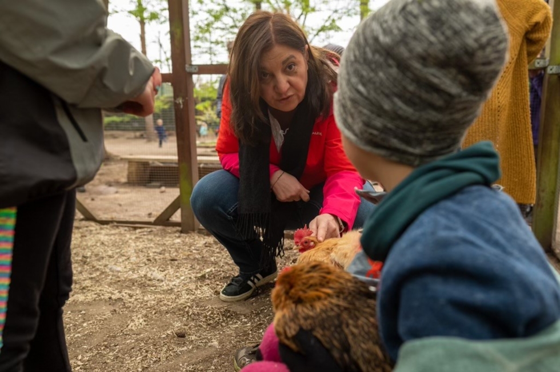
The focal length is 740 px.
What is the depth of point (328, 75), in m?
1.88
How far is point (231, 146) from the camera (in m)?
2.02
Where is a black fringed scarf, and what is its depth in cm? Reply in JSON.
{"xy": [259, 182], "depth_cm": 188.4}
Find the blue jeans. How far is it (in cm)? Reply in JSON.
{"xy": [224, 216], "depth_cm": 195.1}
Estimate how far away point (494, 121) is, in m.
1.92
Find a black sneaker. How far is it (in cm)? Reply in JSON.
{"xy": [245, 285], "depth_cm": 202.2}
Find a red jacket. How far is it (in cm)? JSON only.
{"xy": [315, 166], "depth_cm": 196.1}
